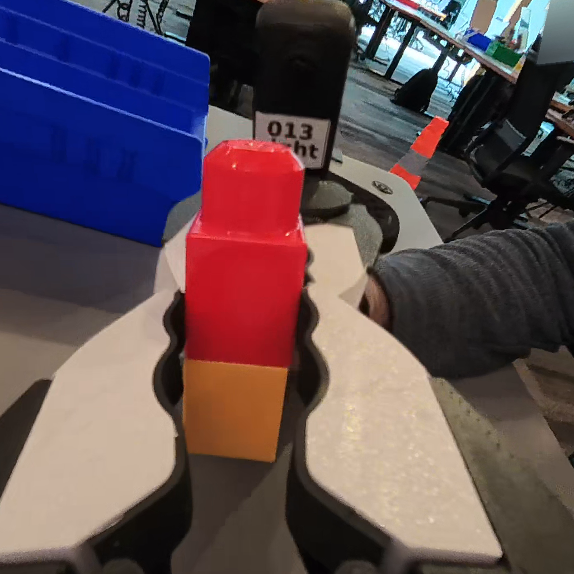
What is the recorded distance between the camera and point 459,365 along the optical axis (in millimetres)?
379

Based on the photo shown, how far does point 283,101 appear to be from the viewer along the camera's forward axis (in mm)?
237

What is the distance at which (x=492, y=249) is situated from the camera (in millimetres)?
401

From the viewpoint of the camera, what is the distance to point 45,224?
334 mm

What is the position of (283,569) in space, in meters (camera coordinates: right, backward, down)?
(-0.002, -0.211, 0.142)

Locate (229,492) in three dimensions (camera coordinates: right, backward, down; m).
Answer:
(-0.032, -0.230, 0.112)

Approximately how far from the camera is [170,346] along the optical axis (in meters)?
0.098

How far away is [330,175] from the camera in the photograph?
59.9cm

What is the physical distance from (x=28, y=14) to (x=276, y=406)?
473 mm

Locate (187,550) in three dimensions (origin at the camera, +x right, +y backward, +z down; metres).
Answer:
(-0.048, -0.198, 0.126)

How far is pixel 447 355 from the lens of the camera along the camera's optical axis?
365mm

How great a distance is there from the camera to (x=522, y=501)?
0.227ft

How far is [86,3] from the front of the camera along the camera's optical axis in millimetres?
3555
